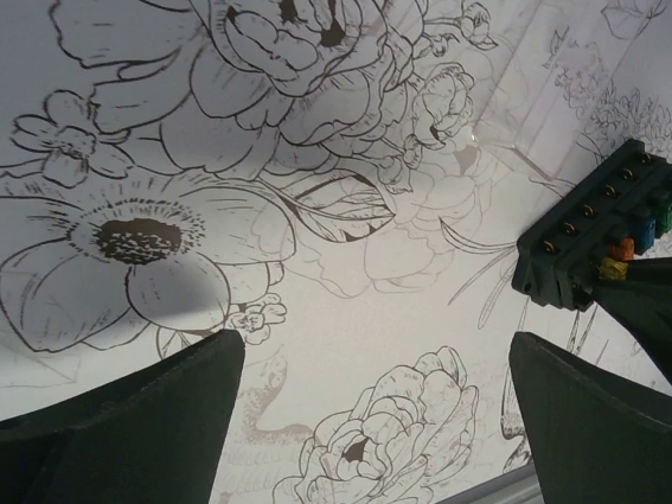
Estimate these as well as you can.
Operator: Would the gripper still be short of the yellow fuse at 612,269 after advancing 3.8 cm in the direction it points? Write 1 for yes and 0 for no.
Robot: 1
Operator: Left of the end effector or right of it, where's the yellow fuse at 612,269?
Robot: From what I can see, right.
